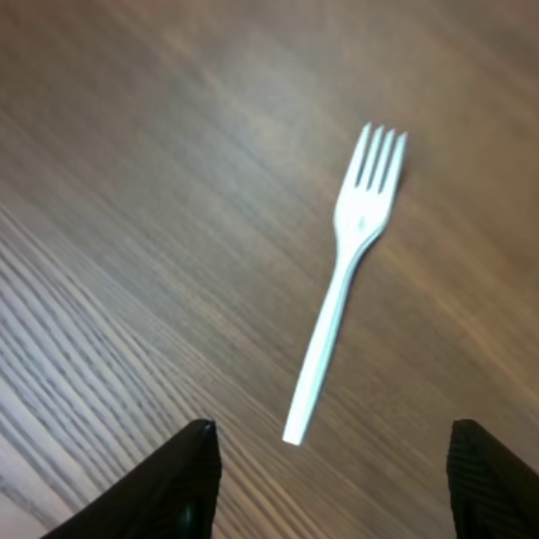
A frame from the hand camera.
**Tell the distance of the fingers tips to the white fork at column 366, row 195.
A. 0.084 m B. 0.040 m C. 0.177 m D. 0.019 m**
C.

